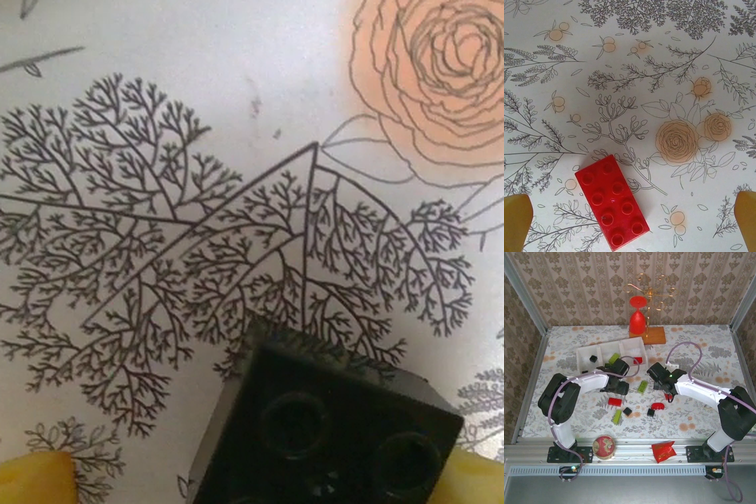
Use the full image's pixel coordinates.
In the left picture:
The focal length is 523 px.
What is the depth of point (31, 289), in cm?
8.9
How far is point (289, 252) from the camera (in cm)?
8.8
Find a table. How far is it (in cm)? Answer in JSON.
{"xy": [194, 94], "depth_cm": 8.4}
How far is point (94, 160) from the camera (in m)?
0.086
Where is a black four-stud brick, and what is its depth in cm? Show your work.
Pixel: (321, 488)
Opposite edges: (220, 431), (426, 503)
Size in pixels = √((426 - 220)² + (503 - 431)²) = 218 px
Physical size ≈ 3.2 cm
Depth = focal length · physical size / size in pixels = 523 · 3.2 / 218 = 7.7 cm
